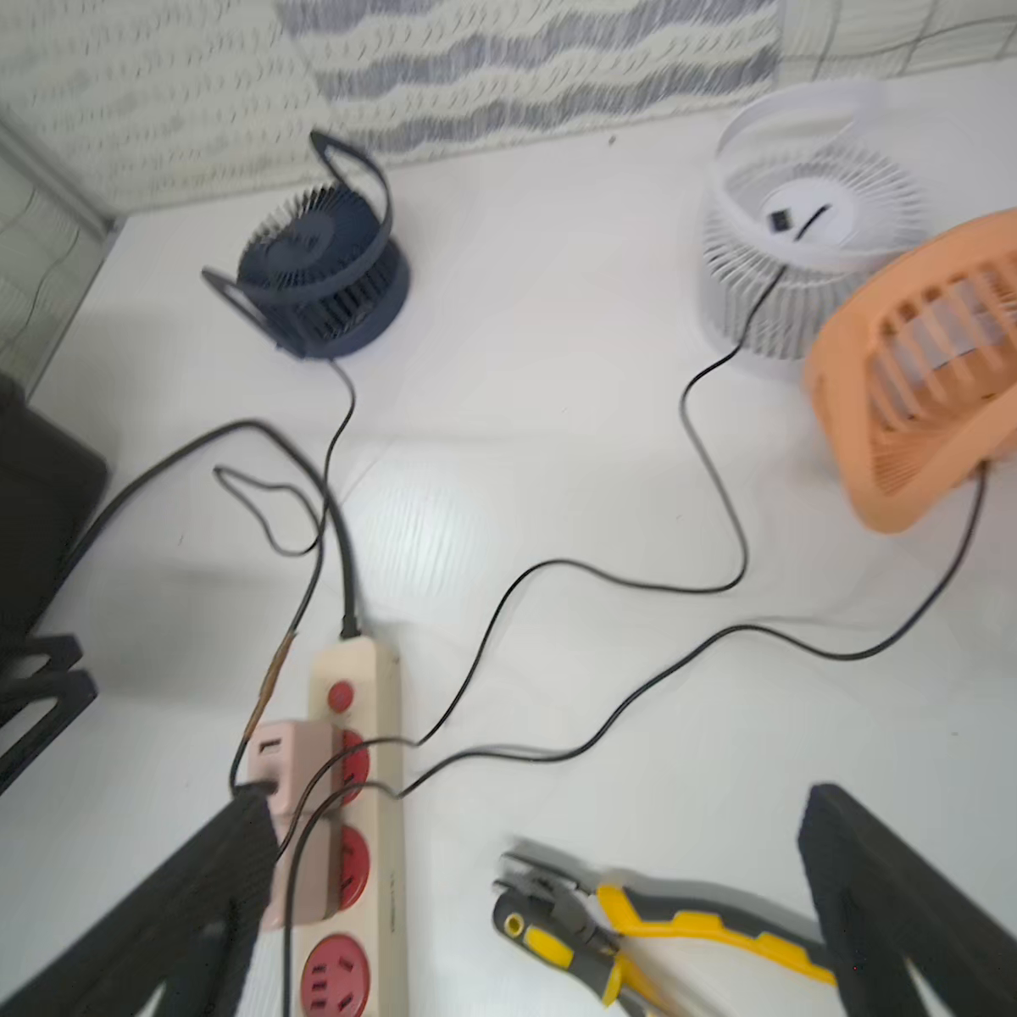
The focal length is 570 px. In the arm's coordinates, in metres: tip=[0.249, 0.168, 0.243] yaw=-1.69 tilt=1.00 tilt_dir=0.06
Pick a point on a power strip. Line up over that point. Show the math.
Power strip: pixel (351, 947)
Going straight down, the gripper lands at: (657, 836)
Gap right in the picture ≈ -0.151 m
Gap up in the picture ≈ -0.046 m
Picture right, in the arm's axes = (cos(yaw), sin(yaw)) = (cos(-1.69), sin(-1.69)) = (-0.119, -0.993)
Picture up, in the arm's axes = (-sin(yaw), cos(yaw)) = (0.993, -0.119)
Move = gap right × picture right + gap up × picture up = -0.151 × (-0.119, -0.993) + (-0.046) × (0.993, -0.119) = (-0.028, 0.155) m
Target = tip + move = (0.249, 0.168) + (-0.028, 0.155) = (0.221, 0.323) m
Distance to move = √((-0.028)² + 0.155²) = 0.158 m
Lined up before the move (within 0.02 m)? 0.158 ≥ 0.02, so no
